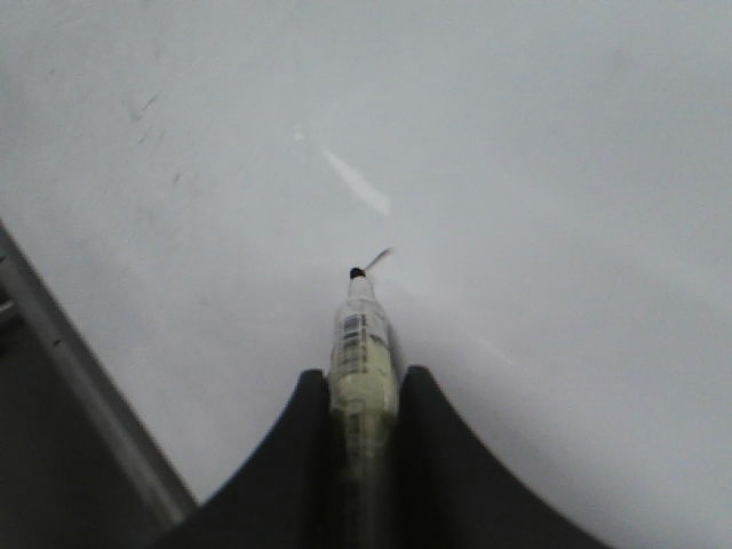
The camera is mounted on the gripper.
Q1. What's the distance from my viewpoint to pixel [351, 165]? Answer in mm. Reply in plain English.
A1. Along the camera's viewing axis, pixel [351, 165] is 183mm out.

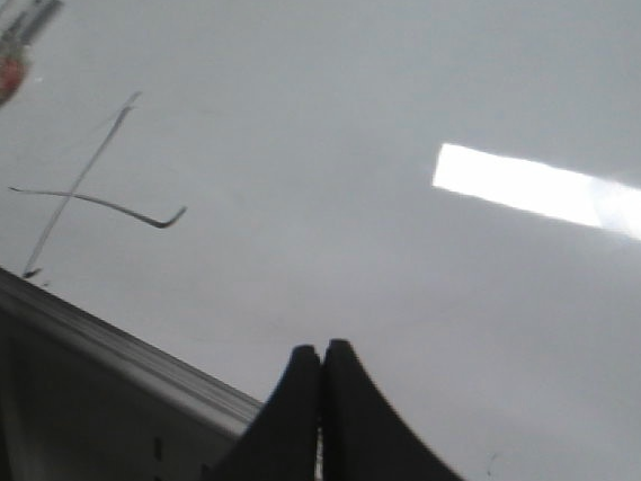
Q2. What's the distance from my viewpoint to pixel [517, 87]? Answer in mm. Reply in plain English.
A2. Along the camera's viewing axis, pixel [517, 87] is 285mm out.

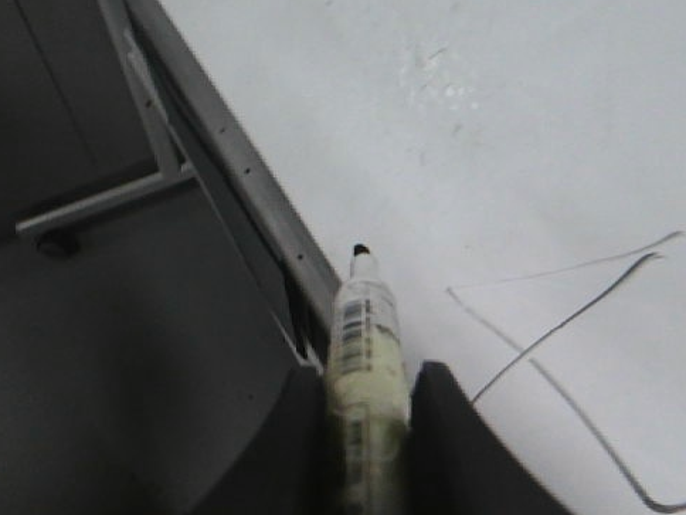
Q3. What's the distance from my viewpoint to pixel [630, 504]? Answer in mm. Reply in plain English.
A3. Along the camera's viewing axis, pixel [630, 504] is 245mm out.

